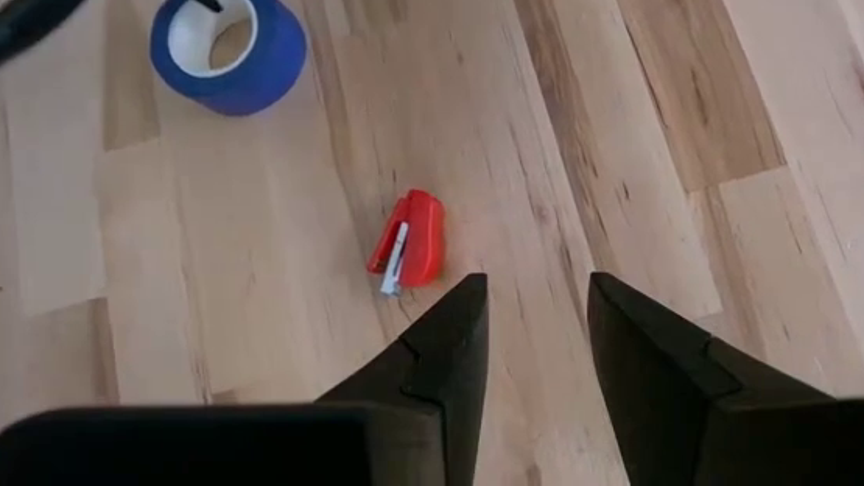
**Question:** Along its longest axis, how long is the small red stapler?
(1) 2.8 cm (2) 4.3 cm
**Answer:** 2

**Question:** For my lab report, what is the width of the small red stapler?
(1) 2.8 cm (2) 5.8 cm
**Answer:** 1

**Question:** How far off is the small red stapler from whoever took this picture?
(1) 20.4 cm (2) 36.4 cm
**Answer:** 1

